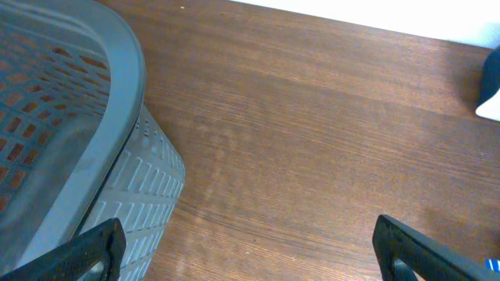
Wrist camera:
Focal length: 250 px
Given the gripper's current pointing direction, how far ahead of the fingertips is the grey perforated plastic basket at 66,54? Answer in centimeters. Around 14.9 cm.
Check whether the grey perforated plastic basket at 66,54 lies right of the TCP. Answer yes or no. No.
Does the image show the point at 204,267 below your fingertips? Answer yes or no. Yes.
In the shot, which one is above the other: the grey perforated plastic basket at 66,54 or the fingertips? The grey perforated plastic basket at 66,54.
